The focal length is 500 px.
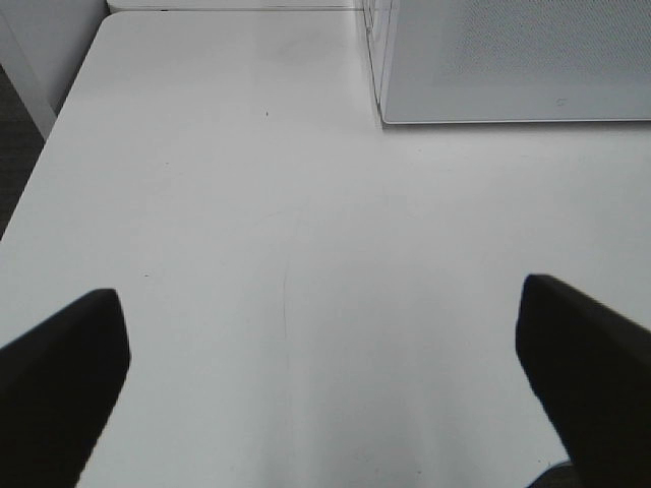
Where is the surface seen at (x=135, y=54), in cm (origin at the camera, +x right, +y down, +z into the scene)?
(-23.0, -20.5, 62.0)

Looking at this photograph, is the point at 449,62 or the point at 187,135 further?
the point at 187,135

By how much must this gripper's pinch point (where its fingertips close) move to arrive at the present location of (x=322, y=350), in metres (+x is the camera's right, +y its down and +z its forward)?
(0.000, 0.064, 0.253)

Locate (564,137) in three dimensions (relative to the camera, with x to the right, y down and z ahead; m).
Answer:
(0.253, -0.088, 0.532)

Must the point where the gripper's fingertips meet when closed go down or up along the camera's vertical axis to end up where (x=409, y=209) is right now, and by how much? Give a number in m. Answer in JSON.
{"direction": "up", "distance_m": 0.043}

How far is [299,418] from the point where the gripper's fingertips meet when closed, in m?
0.244

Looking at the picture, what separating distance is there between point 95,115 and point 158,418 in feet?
1.140

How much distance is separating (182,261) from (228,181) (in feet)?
0.323

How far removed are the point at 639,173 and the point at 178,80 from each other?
1.647 feet

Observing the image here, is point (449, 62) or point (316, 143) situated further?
point (316, 143)

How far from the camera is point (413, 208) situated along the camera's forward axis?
0.466 meters

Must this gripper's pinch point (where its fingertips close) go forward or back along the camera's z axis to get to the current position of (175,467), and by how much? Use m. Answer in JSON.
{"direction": "forward", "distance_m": 0.201}

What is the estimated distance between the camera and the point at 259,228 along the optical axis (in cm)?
44.8

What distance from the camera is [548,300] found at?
0.109m

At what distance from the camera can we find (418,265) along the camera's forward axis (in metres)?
0.424

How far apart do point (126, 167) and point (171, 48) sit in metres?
0.213

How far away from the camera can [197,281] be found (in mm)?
411

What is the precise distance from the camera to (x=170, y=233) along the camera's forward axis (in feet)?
1.451

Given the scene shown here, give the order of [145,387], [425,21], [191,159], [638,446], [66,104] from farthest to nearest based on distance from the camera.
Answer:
[66,104] → [191,159] → [425,21] → [145,387] → [638,446]

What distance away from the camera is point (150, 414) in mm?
343

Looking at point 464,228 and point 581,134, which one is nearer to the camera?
point 464,228

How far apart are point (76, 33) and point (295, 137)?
12.45 inches

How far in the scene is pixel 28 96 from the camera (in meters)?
0.550

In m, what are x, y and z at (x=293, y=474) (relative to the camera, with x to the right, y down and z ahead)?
(-0.019, 0.160, 0.321)

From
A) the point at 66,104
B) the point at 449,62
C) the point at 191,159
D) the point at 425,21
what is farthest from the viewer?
the point at 66,104

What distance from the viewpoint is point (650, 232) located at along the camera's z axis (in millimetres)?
452

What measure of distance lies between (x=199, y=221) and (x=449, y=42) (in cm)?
27.4
